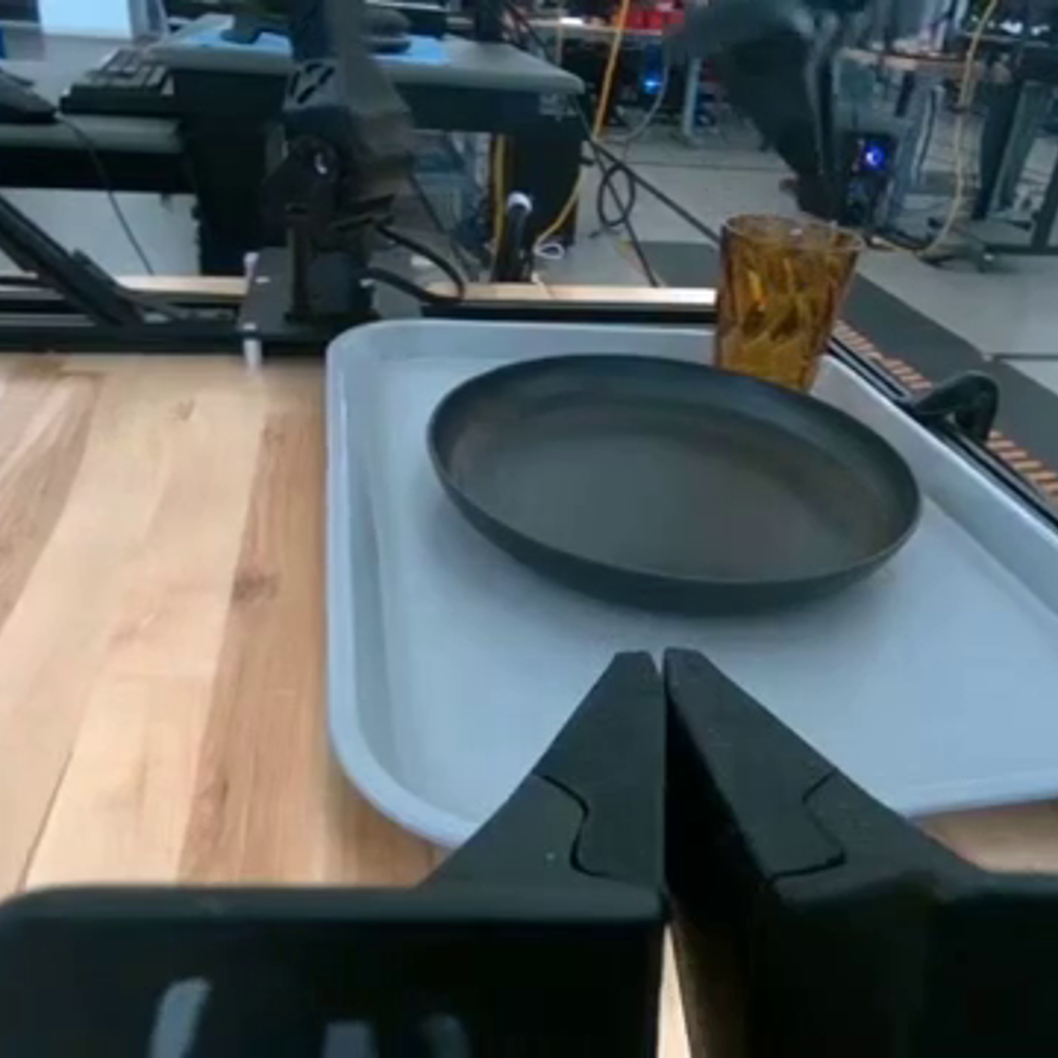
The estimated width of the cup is 2.9in.
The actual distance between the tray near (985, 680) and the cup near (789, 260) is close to 11.6in.
